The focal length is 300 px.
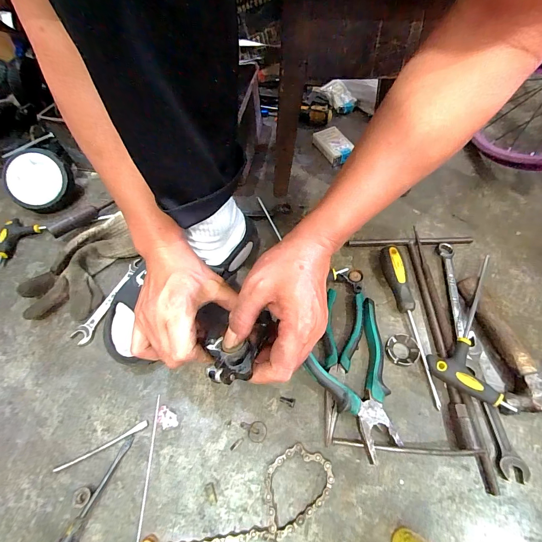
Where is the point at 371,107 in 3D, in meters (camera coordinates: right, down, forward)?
(0.225, -0.365, 0.665)

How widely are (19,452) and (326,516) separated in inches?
14.11

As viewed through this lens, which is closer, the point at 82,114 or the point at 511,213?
the point at 82,114

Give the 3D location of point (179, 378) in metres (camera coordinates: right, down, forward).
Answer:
(-0.120, 0.141, 0.391)

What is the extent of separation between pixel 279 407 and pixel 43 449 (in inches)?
11.14

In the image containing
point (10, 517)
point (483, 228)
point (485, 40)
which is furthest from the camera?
point (483, 228)

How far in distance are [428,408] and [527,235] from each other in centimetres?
34.9

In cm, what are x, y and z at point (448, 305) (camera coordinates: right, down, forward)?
(25.3, 4.9, 42.5)

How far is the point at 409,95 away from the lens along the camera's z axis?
24.9cm

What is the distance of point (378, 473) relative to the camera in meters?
0.329

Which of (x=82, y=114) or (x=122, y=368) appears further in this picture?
(x=122, y=368)

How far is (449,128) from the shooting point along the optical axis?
0.243 m

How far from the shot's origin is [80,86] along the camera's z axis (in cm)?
27.2

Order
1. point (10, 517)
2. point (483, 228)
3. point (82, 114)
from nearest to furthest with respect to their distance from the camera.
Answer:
point (82, 114)
point (10, 517)
point (483, 228)

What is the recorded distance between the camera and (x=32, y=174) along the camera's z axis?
52.5 centimetres

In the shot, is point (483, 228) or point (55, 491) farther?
point (483, 228)

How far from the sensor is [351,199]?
268 millimetres

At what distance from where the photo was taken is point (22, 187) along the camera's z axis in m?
0.520

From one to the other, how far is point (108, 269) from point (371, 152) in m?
0.427

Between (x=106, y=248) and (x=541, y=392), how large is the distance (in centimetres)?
60.8

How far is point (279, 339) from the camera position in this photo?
249 millimetres

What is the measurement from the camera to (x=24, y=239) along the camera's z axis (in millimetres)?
516

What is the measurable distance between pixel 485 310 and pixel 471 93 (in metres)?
0.284
